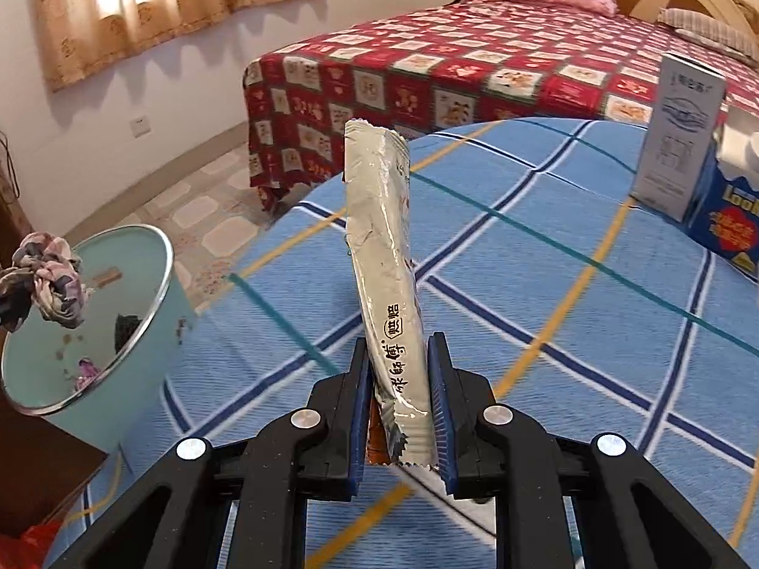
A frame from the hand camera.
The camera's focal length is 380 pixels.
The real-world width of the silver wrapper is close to 1.9 centimetres.
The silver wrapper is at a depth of 13.0 centimetres.
